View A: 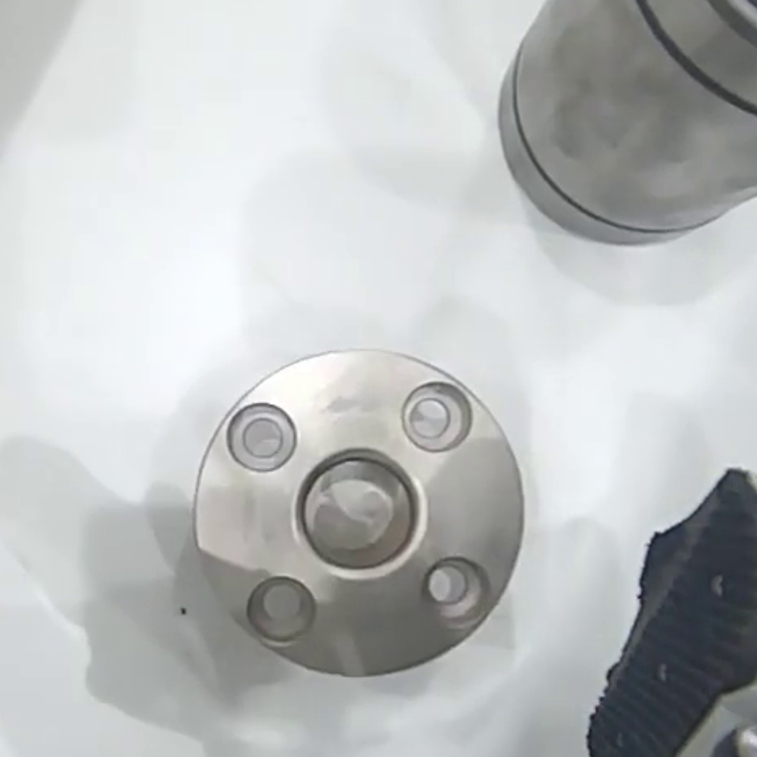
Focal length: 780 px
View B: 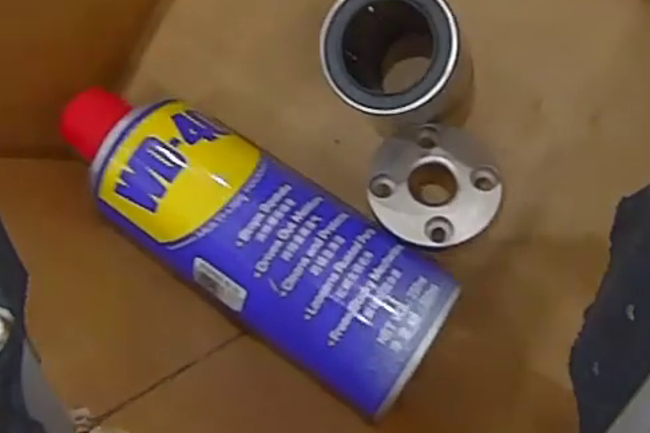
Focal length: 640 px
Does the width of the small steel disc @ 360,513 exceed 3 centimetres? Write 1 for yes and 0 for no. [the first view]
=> 1
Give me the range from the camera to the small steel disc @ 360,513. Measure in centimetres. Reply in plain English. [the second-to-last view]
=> It's 13.1 centimetres away.
